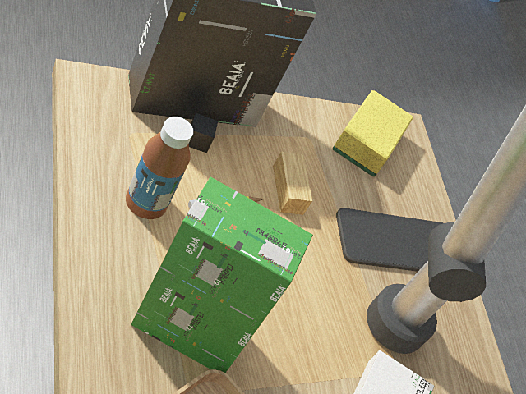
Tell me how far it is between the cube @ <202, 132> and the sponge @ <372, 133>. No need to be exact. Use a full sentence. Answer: distance from the cube @ <202, 132> to the sponge @ <372, 133> is roughly 9 inches
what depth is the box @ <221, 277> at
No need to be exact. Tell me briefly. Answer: The box @ <221, 277> sits 30 inches from the camera.
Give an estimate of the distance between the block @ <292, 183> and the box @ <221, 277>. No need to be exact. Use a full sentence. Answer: In the real scene, the block @ <292, 183> and the box @ <221, 277> are separated by 11 inches, point to point.
